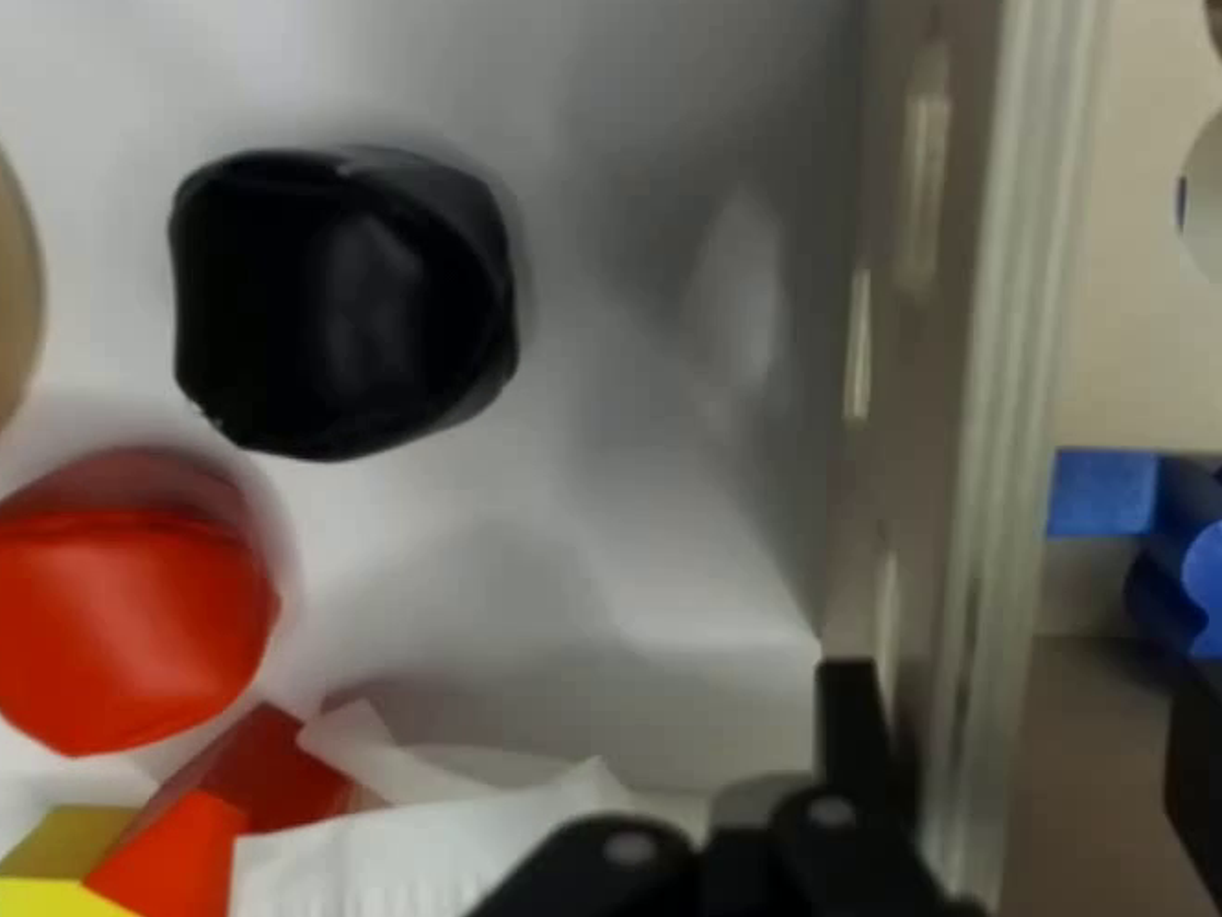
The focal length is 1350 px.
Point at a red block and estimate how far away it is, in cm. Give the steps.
Location: (105, 614)
Endpoints: (98, 754), (101, 505)
Apparent span = sqrt((101 - 98)**2 + (754 - 505)**2) = 249 px
Physical span ~ 4.6 cm
Distance from the camera = focal length * physical span / apparent span = 1350 * 4.6 / 249 = 24.9 cm
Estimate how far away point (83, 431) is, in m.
0.263
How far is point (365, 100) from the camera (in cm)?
24.3
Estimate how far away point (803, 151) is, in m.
0.250
